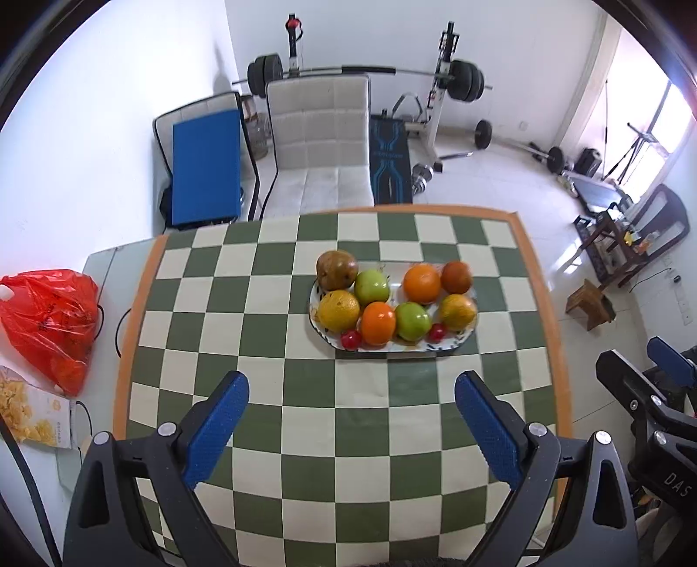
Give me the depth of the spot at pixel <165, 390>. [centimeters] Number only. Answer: 36.8
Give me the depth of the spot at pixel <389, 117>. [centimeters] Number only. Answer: 173.3
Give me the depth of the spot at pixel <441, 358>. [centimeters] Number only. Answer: 40.6
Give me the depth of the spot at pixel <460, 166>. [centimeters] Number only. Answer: 177.3
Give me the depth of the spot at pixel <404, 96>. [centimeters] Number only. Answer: 158.8
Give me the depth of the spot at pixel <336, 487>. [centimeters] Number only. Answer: 31.5
